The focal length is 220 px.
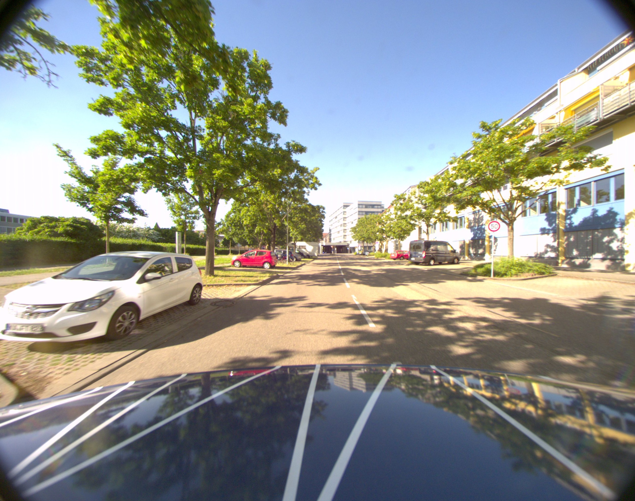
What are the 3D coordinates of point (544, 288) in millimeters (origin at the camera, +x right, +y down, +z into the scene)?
(9461, 1494, 9354)

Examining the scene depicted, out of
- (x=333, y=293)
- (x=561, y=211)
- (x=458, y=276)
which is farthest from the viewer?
(x=561, y=211)

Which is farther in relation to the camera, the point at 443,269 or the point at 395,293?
the point at 443,269

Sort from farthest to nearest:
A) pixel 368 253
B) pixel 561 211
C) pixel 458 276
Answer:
1. pixel 368 253
2. pixel 561 211
3. pixel 458 276

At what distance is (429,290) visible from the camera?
30.8ft

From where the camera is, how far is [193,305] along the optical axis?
6.18 m

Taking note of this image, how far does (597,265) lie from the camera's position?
1450cm

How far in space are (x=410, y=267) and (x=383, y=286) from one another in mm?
12430

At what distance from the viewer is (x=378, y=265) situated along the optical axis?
2258cm

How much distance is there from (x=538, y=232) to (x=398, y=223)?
54.8 feet

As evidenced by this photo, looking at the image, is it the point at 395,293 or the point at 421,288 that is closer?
the point at 395,293

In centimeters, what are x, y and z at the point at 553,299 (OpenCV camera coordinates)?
(798, 159, 759)

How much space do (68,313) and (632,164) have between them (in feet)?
80.2

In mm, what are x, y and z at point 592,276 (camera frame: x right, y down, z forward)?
(14656, 1232, 11948)

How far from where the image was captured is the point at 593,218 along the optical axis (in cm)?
1490

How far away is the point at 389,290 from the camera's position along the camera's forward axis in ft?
29.6

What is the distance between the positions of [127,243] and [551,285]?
29595mm

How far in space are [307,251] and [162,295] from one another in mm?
34817

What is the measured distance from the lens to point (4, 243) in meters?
11.4

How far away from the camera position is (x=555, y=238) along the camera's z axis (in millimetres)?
17507

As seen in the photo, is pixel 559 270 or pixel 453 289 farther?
pixel 559 270

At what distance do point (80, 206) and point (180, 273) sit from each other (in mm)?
12078

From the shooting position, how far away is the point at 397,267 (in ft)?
66.4
